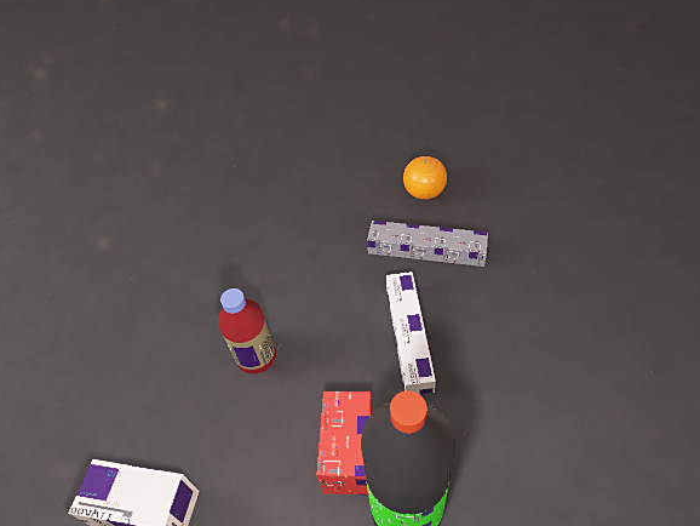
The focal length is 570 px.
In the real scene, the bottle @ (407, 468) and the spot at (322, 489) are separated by 26.1 cm, point to point.
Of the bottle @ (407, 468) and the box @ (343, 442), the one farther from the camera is the box.
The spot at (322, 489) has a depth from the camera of 72.0 cm.
